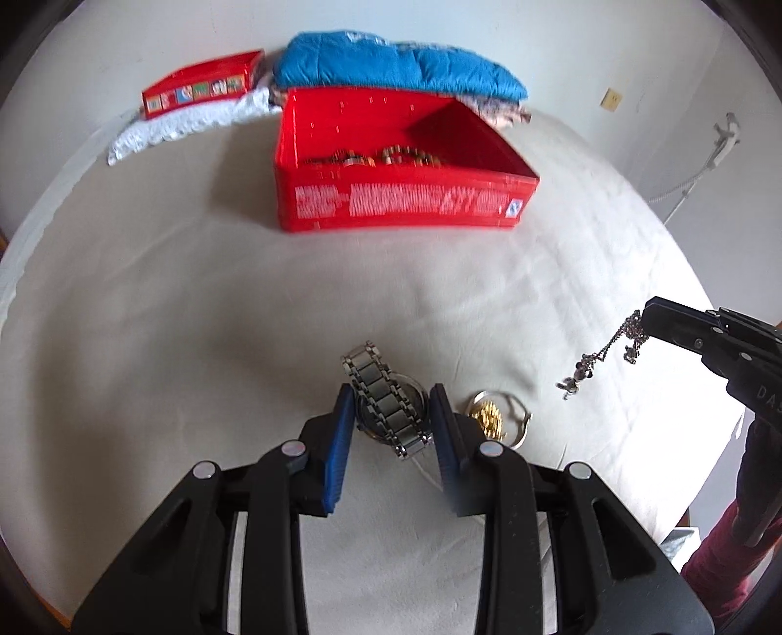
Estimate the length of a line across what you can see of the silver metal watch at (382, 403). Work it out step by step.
Actual span: about 2.9 cm
Endpoints: (361, 429), (406, 376)
Span in the image = sqrt((406 - 361)^2 + (429 - 376)^2) = 70 px
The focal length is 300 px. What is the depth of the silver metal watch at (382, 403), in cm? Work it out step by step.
Depth = focal length * actual span / span in the image = 300 * 2.9 / 70 = 12.4 cm
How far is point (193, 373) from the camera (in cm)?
16.9
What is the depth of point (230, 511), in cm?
6.1
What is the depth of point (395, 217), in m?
0.259
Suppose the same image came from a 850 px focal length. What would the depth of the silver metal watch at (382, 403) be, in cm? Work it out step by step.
Depth = focal length * actual span / span in the image = 850 * 2.9 / 70 = 35.2 cm
